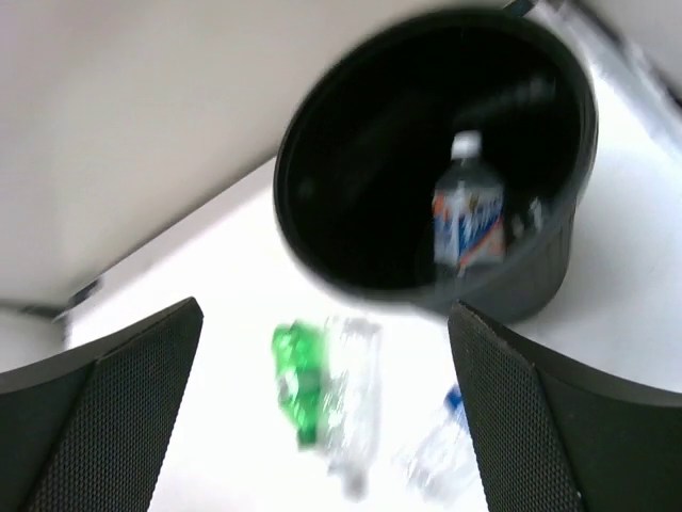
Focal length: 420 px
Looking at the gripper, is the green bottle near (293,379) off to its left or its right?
Easy: left.
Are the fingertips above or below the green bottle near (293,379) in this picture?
In the picture, the fingertips are above the green bottle near (293,379).
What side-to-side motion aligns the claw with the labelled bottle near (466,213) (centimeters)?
Approximately 13.2 centimeters right.
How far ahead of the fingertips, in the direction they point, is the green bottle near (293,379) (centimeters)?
Approximately 14.2 centimeters.
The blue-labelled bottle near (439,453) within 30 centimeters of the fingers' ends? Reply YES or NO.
NO.
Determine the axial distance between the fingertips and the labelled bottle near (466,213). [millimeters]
That'd be 227 millimeters.
